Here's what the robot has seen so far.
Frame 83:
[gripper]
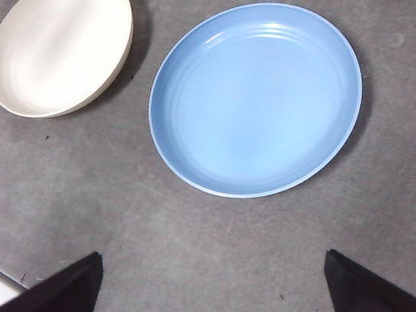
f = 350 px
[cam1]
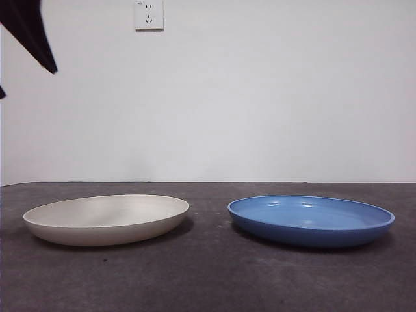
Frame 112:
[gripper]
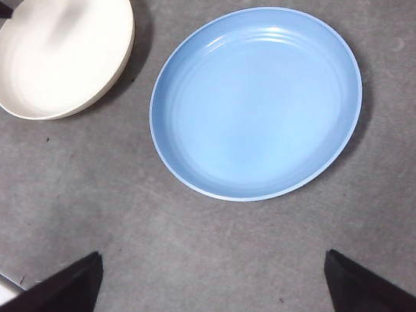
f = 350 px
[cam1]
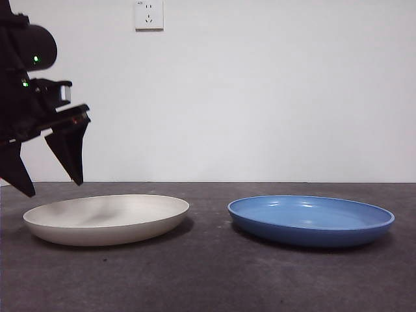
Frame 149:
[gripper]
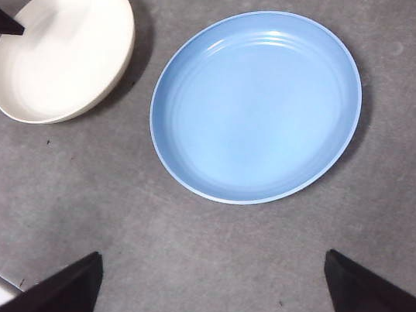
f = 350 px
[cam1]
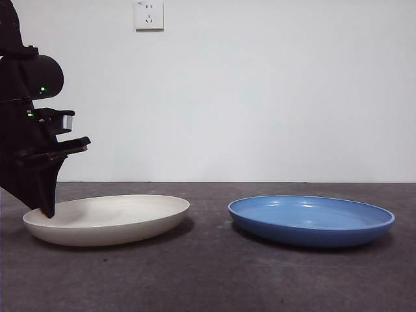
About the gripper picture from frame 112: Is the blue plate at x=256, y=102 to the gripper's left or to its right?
Right
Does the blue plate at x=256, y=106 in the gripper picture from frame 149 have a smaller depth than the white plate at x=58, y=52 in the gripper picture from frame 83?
Yes
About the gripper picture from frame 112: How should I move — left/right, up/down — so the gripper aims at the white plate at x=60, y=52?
Left: 0.190 m, up: 0.061 m
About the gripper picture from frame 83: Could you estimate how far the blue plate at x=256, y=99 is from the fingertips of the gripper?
0.255 m
